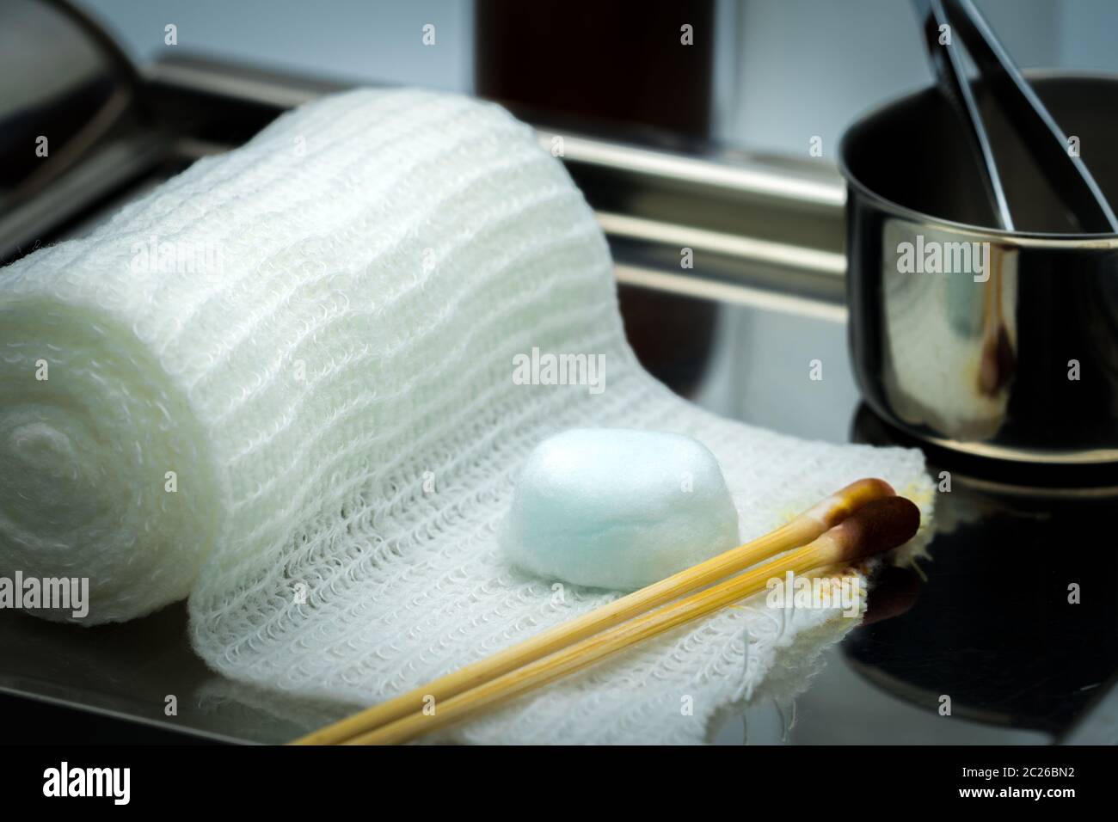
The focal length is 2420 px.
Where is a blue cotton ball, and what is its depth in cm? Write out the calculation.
Pixel: (617, 509)
Edge pixels: (507, 516), (731, 500)
Size in the image = √((731 − 507)² + (516 − 500)²) = 225 px
Actual size ≈ 2.5 cm
Distance from the camera = focal length × actual size ÷ size in the image = 2420 × 2.5 ÷ 225 = 26.9 cm
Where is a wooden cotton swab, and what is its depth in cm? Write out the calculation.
Pixel: (613, 613)
Edge pixels: (291, 743), (890, 487)
Size in the image = √((890 − 291)² + (743 − 487)²) = 651 px
Actual size ≈ 7.1 cm
Distance from the camera = focal length × actual size ÷ size in the image = 2420 × 7.1 ÷ 651 = 26.4 cm
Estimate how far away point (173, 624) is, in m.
0.273
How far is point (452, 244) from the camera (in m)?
0.300
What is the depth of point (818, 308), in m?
0.355
